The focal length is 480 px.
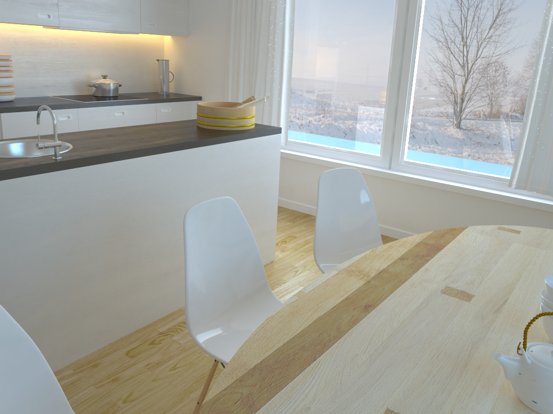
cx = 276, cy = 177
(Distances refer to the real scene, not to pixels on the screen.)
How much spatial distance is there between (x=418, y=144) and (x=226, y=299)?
2.50 metres

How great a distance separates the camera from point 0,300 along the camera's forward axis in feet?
6.15

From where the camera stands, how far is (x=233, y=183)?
113 inches

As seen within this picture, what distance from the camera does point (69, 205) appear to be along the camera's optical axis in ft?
6.67

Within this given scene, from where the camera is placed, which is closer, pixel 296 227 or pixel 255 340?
pixel 255 340

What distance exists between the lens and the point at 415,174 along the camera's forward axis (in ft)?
12.4

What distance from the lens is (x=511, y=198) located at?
130 inches

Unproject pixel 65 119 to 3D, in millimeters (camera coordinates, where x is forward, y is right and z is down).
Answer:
(3844, -1696, -459)

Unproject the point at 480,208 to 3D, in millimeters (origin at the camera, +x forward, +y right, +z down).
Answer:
(3477, 1487, 233)

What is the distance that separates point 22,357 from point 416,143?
128 inches

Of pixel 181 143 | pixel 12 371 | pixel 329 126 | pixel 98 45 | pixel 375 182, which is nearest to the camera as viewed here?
pixel 12 371

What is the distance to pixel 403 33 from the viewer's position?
145 inches

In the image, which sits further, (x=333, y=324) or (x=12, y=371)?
(x=333, y=324)

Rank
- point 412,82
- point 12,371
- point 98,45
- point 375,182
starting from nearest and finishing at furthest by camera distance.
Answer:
1. point 12,371
2. point 412,82
3. point 375,182
4. point 98,45

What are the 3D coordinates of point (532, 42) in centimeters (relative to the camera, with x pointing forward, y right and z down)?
(318, 170, -89)

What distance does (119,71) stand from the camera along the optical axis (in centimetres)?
483

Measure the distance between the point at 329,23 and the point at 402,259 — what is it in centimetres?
284

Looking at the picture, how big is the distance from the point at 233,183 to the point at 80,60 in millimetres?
2517

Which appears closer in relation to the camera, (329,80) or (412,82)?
(412,82)

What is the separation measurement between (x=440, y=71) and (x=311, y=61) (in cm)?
115

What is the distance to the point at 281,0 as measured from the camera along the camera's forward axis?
13.6ft

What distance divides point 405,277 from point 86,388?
1.44m

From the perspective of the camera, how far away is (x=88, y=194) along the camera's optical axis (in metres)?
2.10
